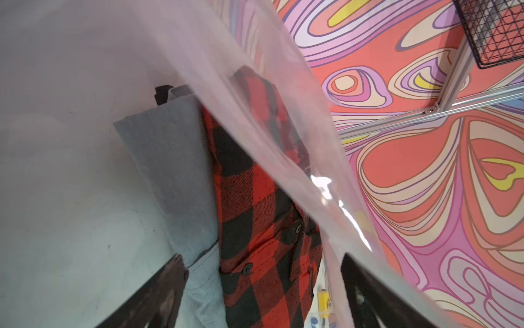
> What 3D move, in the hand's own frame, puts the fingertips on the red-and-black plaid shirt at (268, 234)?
Right 0.6 cm; down 7.2 cm; forward 8.6 cm.
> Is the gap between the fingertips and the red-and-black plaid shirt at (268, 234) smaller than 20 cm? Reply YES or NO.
YES.
